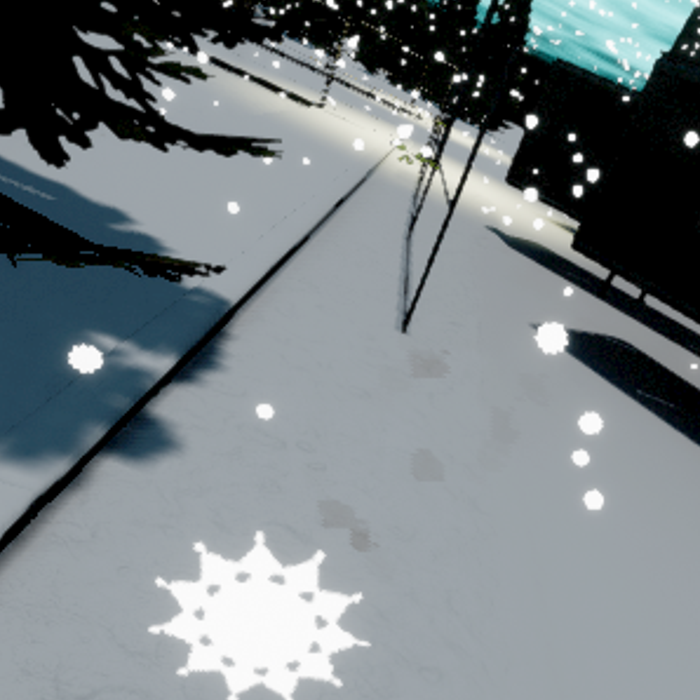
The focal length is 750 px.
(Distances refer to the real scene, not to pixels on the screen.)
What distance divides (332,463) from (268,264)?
11.9ft

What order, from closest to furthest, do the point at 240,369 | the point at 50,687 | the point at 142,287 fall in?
the point at 50,687 < the point at 240,369 < the point at 142,287

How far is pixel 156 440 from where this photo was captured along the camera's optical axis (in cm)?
489

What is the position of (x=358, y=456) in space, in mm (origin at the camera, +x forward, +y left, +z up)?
(5514, -81, -789)

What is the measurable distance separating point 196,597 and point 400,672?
3.26 m

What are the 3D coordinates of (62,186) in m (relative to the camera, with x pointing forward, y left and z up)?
(8.44, 2.74, 1.55)

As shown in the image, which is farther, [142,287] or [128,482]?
[142,287]

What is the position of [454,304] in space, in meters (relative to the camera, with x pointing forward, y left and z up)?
(10.56, -1.50, 0.62)

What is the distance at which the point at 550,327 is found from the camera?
2.95 metres

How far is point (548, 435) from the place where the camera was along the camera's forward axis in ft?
24.8

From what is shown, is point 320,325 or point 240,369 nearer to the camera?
point 240,369

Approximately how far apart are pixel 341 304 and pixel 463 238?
25.5ft

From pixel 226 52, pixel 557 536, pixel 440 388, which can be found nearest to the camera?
pixel 557 536

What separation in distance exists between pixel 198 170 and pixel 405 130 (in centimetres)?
475

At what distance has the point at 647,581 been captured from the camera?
5.41m

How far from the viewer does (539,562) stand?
203 inches

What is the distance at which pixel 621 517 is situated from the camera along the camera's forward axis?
6.30m

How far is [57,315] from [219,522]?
7.15ft

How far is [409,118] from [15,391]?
141ft

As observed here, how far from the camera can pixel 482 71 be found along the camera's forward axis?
70.0 m

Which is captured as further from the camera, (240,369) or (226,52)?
(226,52)

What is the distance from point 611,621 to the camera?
4.75m

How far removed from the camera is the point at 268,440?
210 inches
